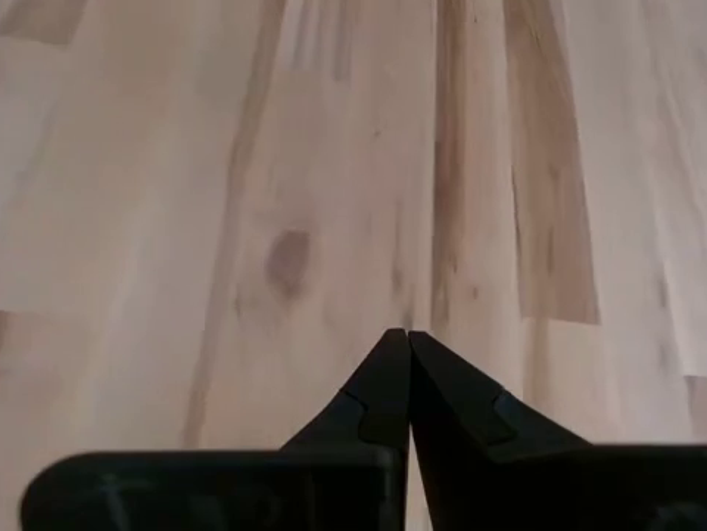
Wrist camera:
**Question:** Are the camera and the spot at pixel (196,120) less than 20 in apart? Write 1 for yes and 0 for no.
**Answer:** 1

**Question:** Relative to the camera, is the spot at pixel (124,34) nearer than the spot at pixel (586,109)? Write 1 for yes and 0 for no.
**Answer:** 1

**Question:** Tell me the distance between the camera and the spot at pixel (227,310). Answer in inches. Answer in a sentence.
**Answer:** From where the picture was taken, the spot at pixel (227,310) is about 8 in away.

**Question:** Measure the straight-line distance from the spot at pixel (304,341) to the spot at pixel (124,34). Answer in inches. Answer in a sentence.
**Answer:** A string stretched from the spot at pixel (304,341) to the spot at pixel (124,34) would measure 7 in.

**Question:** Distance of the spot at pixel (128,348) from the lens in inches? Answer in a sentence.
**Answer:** Along the camera's viewing axis, the spot at pixel (128,348) is 7 in out.

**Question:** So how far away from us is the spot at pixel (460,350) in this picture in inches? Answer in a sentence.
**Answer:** The range from the camera to the spot at pixel (460,350) is 8 in.

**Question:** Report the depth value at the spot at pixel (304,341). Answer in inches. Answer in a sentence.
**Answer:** From the viewpoint of this photo, the spot at pixel (304,341) is 8 in away.

